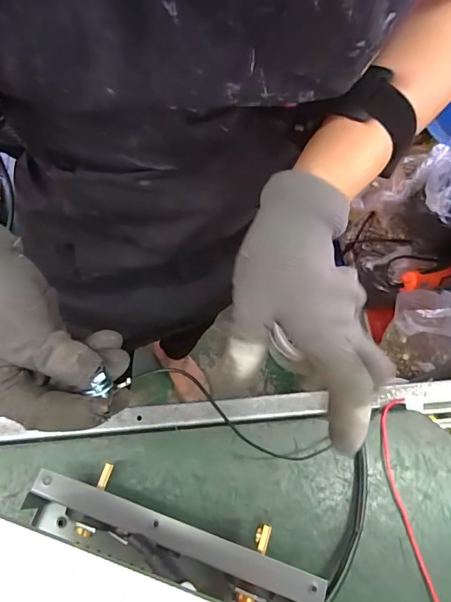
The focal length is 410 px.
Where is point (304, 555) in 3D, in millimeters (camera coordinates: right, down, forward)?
(67, 224, 358)

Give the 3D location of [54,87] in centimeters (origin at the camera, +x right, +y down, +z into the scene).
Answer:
(-9.2, -11.3, 21.4)

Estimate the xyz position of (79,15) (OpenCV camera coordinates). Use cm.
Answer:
(-6.6, -12.6, 18.2)

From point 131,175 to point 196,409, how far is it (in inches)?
8.95

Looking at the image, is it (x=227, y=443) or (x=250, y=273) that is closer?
(x=250, y=273)

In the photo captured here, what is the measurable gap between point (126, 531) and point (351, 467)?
8.64 inches

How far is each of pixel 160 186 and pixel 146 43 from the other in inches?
6.03

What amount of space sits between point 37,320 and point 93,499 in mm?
166

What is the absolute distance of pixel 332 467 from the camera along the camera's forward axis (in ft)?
1.29

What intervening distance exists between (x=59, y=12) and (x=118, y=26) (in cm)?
2.6

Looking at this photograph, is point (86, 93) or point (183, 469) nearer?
point (86, 93)

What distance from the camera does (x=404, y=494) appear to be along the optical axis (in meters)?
0.39

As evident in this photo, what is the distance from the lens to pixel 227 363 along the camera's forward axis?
1227mm

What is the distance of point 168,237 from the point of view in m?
0.41

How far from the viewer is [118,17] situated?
0.18 m

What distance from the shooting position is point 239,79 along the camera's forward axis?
220mm

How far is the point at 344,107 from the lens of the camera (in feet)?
0.88

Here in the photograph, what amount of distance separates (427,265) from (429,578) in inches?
28.25

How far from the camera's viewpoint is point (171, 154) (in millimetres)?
313

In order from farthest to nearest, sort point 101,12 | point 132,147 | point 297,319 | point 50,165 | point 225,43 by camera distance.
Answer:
1. point 50,165
2. point 132,147
3. point 297,319
4. point 225,43
5. point 101,12

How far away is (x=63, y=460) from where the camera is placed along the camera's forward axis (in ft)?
1.18

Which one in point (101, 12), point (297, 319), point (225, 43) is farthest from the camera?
point (297, 319)

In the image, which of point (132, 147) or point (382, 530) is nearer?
point (132, 147)
